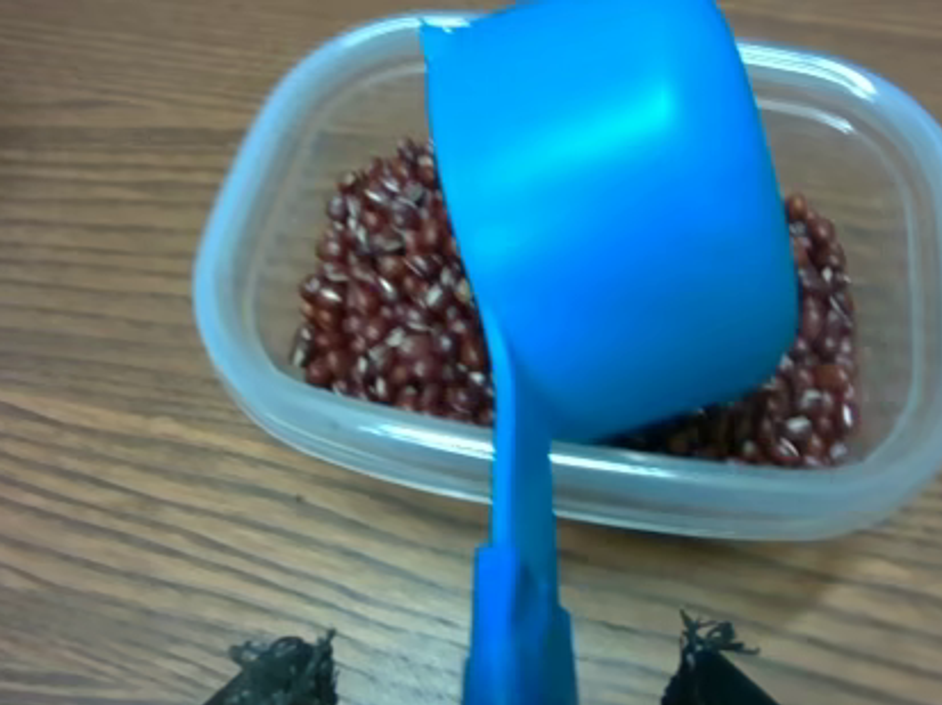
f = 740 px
[request] If the left half of the photo were blacked out, could you still see the part of the bowl at (x=863, y=149)?
[reply] yes
[request] If the wrist turned the camera toward the bowl at (x=863, y=149), would it be turning right or left?
[reply] right
